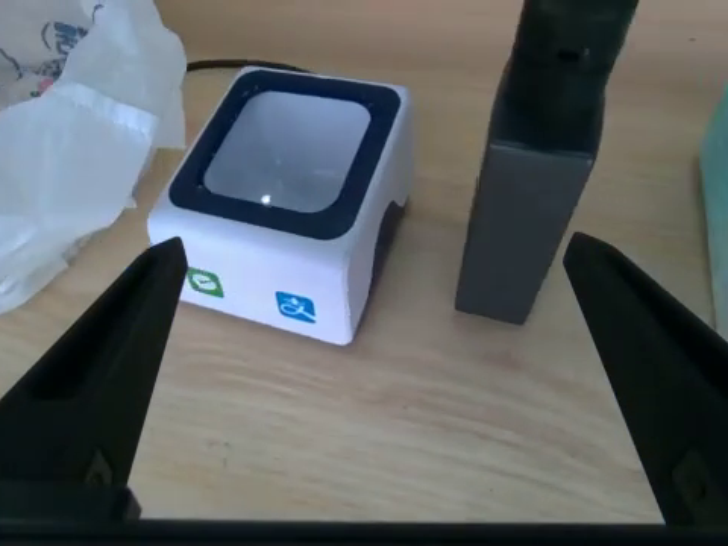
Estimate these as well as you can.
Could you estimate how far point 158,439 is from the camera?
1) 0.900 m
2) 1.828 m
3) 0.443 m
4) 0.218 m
4
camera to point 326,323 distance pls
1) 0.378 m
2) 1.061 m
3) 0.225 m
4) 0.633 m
3
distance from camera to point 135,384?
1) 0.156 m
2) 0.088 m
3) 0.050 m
2
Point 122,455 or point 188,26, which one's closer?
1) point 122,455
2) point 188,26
1
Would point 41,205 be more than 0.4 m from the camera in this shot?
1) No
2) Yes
1
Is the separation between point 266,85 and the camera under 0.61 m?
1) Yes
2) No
1
